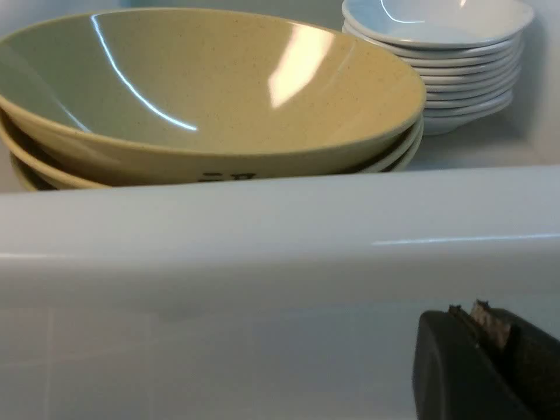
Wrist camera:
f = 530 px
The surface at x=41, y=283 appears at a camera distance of 120 millimeters.
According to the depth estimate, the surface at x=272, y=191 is 131 millimeters from the camera.
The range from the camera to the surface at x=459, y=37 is 402 millimeters.
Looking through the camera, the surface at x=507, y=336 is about 102 millimeters away.
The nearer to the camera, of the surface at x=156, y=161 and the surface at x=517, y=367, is the surface at x=517, y=367.
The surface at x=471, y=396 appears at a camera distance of 87 millimeters.
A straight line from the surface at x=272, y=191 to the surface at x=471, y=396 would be 66 millimeters long.
